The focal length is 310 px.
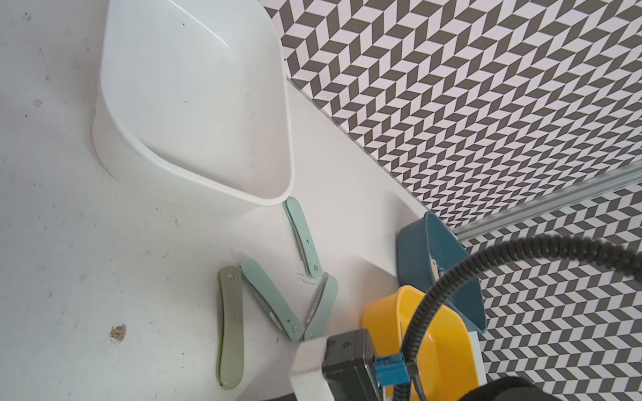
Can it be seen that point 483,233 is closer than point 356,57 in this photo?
No

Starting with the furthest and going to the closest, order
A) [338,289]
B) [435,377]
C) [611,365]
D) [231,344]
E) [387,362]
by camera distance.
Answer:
[611,365] > [435,377] > [338,289] > [231,344] > [387,362]

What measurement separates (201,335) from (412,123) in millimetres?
525

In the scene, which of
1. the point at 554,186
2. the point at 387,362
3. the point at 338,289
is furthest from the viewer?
the point at 554,186

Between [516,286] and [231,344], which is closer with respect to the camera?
[231,344]

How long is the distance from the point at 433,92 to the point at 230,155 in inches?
15.25

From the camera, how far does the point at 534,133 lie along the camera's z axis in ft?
2.189

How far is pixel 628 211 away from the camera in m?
0.759

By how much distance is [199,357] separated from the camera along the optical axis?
23.7 centimetres

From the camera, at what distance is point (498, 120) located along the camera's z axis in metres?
0.639

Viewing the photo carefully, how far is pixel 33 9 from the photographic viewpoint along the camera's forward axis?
0.248 m

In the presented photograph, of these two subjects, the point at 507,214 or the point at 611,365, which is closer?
the point at 611,365

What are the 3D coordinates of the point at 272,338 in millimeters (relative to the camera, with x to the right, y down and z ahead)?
(-49, 132, 302)

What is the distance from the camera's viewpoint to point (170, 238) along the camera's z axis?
25.9 cm

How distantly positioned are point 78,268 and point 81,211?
40mm

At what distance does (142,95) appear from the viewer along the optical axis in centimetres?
29.4

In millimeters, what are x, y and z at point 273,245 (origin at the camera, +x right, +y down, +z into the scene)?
(-54, 51, 353)

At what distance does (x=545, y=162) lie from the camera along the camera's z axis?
0.737m

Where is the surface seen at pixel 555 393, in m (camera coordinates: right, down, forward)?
(0.535, 0.417, 0.712)

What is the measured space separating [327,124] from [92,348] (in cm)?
45.3

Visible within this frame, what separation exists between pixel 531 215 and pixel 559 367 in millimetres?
353

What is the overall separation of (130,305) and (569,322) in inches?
35.88

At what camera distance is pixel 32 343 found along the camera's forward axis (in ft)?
0.542
